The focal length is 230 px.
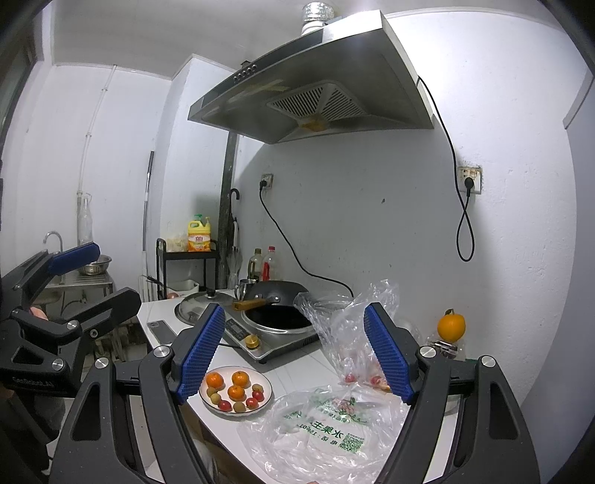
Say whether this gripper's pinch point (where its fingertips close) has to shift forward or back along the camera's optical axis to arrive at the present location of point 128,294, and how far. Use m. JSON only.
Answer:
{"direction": "back", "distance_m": 0.022}

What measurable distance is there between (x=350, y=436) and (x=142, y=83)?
2354 mm

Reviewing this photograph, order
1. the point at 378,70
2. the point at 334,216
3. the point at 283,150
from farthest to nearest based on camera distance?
the point at 283,150, the point at 334,216, the point at 378,70

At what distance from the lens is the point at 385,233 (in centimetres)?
81.4

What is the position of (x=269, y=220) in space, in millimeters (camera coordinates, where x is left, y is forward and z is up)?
(132, 1235, 126)

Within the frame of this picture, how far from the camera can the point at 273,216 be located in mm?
1210

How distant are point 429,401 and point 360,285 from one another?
875 mm

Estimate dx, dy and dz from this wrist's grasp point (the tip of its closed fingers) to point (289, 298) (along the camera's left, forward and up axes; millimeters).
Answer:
(16, 695, -163)

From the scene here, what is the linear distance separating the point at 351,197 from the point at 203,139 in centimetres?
106.6

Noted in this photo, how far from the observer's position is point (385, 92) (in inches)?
21.24

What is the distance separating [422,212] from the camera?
2.348 feet

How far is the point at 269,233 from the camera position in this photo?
123.5 centimetres

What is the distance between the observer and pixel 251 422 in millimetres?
377

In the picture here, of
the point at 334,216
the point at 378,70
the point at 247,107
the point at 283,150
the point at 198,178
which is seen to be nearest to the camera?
the point at 378,70

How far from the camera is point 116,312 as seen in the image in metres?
0.097

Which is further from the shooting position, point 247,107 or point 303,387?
point 247,107

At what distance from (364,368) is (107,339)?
1826 millimetres

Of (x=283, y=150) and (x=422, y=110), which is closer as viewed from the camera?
(x=422, y=110)

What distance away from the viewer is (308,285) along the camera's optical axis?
1.055 meters

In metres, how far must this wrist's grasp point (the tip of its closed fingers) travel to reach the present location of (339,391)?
0.482

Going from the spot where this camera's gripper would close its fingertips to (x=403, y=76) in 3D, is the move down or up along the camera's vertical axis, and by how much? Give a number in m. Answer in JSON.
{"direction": "up", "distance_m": 0.457}

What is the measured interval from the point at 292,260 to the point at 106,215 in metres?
1.398

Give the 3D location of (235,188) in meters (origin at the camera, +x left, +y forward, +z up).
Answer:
(0.387, 1.449, 0.366)

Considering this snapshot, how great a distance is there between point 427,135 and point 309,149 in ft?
1.855

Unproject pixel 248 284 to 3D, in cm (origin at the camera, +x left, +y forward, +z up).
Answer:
(21.6, 107.0, -19.5)

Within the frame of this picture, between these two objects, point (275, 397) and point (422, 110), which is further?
point (422, 110)

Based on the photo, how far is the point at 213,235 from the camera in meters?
1.408
